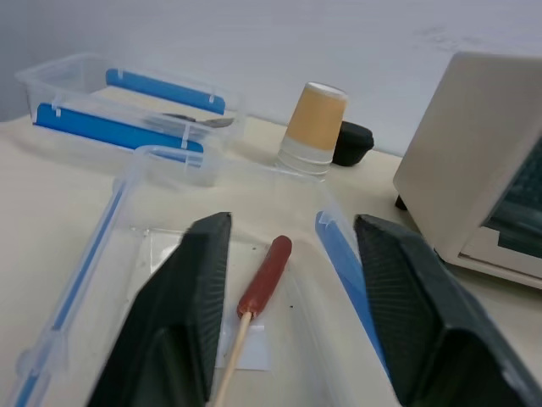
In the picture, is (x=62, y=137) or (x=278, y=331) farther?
(x=62, y=137)

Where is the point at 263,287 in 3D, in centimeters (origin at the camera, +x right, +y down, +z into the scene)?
(-0.3, 5.2, 21.3)

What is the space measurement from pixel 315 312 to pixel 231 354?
69 mm

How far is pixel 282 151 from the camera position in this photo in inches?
17.44

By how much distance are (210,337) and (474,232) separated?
10.80 inches

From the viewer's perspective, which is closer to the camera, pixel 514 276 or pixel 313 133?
pixel 514 276

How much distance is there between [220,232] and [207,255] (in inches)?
0.54

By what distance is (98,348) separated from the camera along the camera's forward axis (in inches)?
5.90

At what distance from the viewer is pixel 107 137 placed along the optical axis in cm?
31.0

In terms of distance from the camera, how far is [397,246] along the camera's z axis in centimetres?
7.3

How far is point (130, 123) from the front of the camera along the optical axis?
0.306m

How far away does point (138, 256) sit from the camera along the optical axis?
21.8 centimetres

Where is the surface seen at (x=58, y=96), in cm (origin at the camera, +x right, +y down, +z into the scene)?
(-18.8, -9.8, 29.8)

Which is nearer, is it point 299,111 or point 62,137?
point 62,137

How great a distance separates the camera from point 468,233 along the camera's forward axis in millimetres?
274

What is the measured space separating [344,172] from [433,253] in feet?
1.381

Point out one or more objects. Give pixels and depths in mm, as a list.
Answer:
- skewered sausage (263, 275): 222 mm

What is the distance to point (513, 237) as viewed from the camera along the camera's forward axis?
0.273 meters
